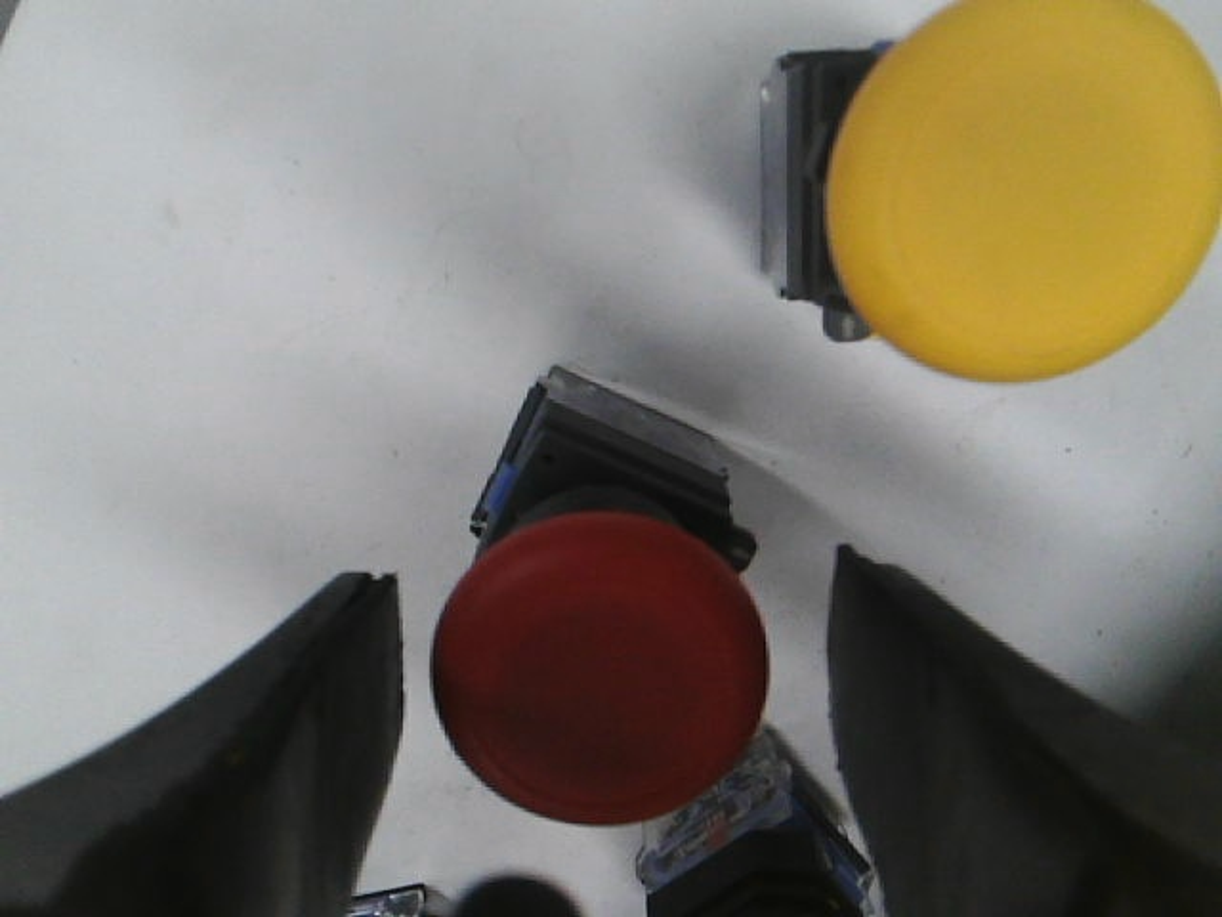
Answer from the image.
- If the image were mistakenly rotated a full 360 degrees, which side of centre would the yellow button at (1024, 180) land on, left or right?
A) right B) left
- A) right
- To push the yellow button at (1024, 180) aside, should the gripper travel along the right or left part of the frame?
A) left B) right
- B) right
